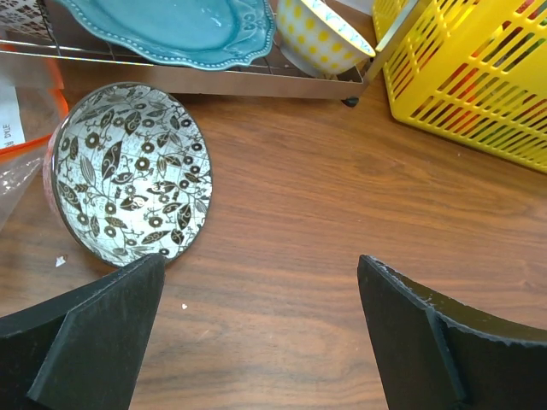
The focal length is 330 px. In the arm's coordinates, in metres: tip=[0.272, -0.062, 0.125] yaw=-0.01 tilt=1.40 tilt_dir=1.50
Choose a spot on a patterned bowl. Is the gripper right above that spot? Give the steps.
Patterned bowl: pixel (128, 181)
Spot straight below the gripper: (210, 318)
Offset right in the picture ≈ -0.075 m
Offset up in the picture ≈ 0.090 m
Picture right, in the arm's axes = (cos(yaw), sin(yaw)) = (cos(-0.01), sin(-0.01)) = (1.000, -0.010)
Picture up, in the arm's axes = (-sin(yaw), cos(yaw)) = (0.010, 1.000)
Move = offset right × picture right + offset up × picture up = -0.075 × (1.000, -0.010) + 0.090 × (0.010, 1.000) = (-0.074, 0.091) m
New position = tip + move = (0.272, -0.062) + (-0.074, 0.091) = (0.198, 0.029) m
Length of the move = √((-0.074)² + 0.091²) = 0.117 m
Lined up (within 0.02 m)? 0.117 ≥ 0.02, so no
